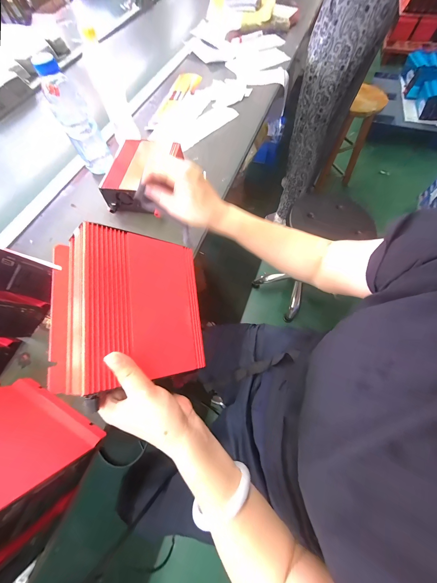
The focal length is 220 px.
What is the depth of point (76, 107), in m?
0.45
